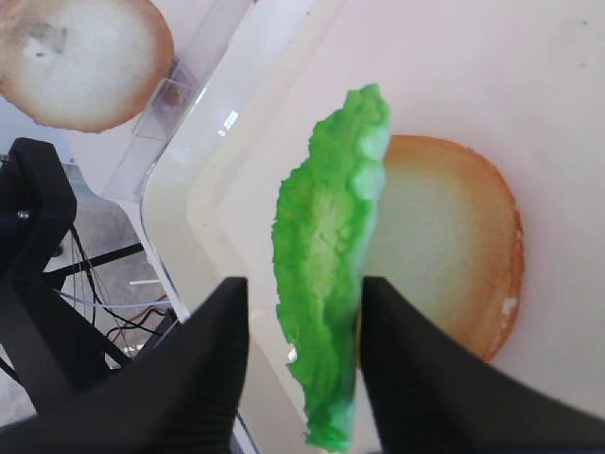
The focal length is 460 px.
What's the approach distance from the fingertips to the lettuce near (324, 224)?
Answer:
9 mm
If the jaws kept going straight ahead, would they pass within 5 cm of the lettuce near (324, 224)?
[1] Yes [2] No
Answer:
[1]
